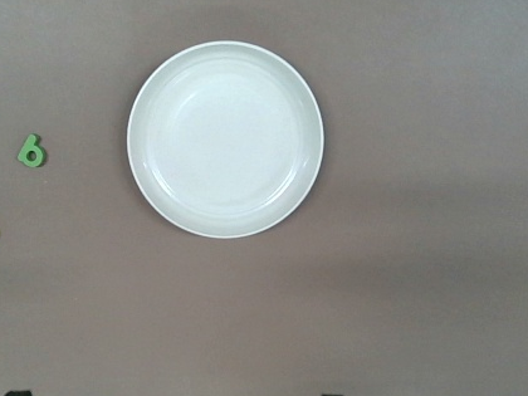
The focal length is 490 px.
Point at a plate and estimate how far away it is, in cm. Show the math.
Pixel: (225, 137)
Edges: (127, 139), (322, 139)
Span in pixels = 322 - 127 = 195 px
True span ≈ 19.7 cm
Depth = focal length · true span / span in pixels = 490 · 19.7 / 195 = 49.5 cm
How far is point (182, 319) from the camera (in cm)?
57.5
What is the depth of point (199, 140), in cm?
51.0
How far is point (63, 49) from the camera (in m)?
0.489
